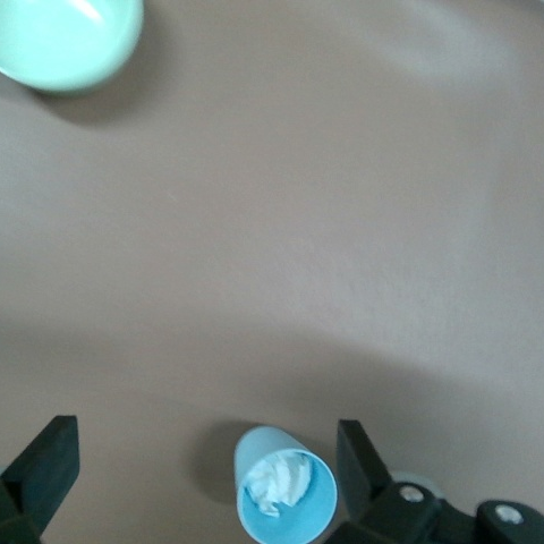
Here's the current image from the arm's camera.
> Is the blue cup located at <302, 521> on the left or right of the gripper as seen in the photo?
right
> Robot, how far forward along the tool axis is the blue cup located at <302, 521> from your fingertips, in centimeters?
16.8 cm
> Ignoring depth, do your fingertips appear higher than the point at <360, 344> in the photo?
no
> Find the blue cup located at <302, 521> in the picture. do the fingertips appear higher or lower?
higher
